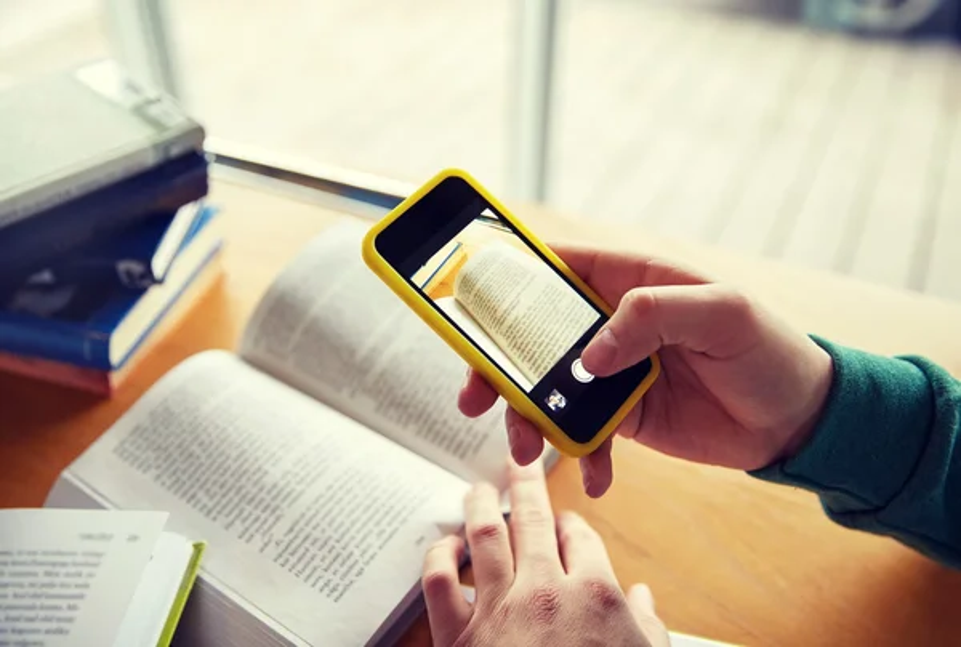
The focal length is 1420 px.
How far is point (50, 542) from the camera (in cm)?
53.9
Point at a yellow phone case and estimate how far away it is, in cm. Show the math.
Pixel: (471, 348)
Opposite edges: (391, 213), (606, 438)
Span in pixels = sqrt((606 - 391)^2 + (438 - 213)^2) = 311 px
Actual span: about 11.9 cm
Depth = focal length * actual span / span in pixels = 1420 * 11.9 / 311 = 54.3 cm
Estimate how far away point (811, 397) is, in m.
0.57
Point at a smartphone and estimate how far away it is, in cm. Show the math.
Pixel: (505, 308)
Opposite edges: (402, 202), (614, 429)
Span in pixels = sqrt((614 - 402)^2 + (429 - 202)^2) = 311 px
Actual span: about 12.3 cm
Depth = focal length * actual span / span in pixels = 1420 * 12.3 / 311 = 56.2 cm
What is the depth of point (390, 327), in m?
0.65
